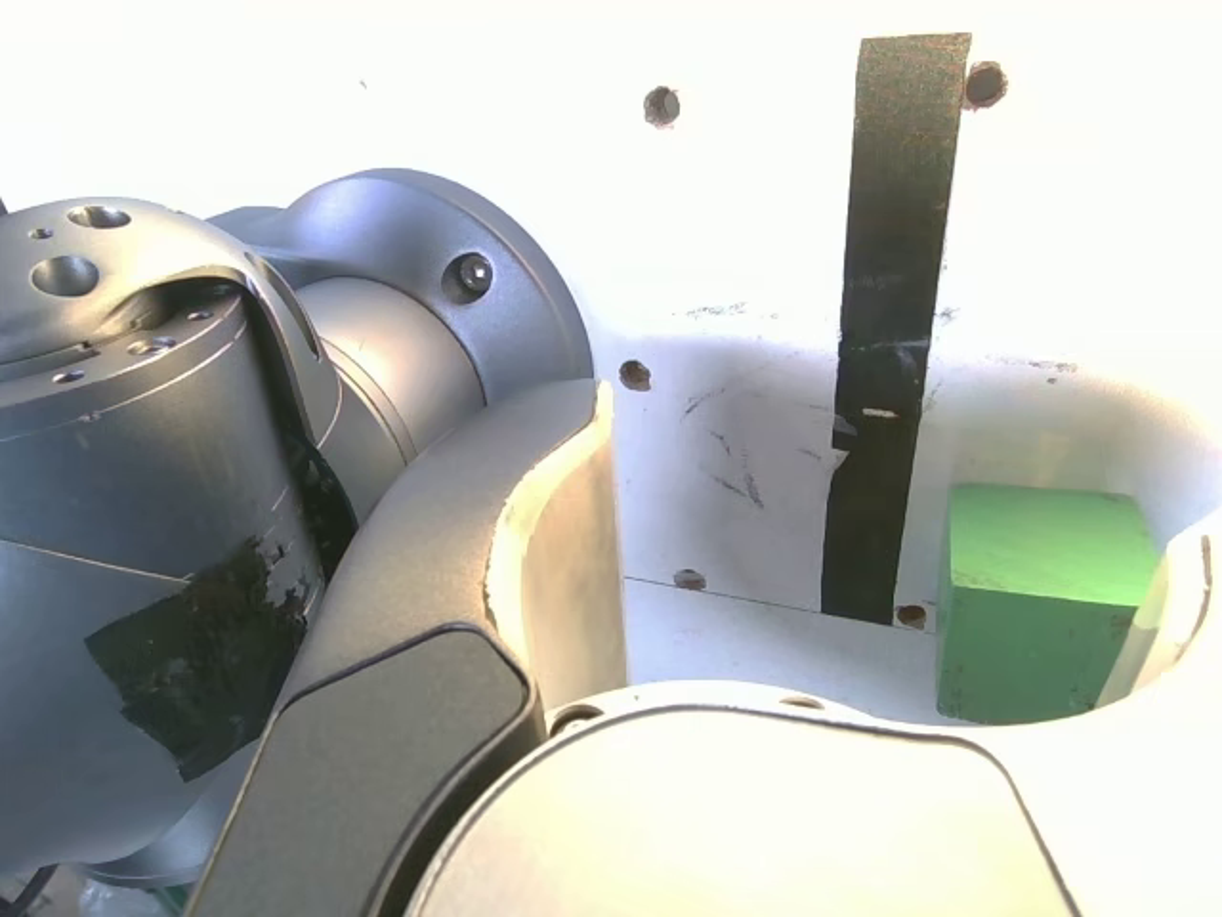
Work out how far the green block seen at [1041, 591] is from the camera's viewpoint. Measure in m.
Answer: 0.152 m.
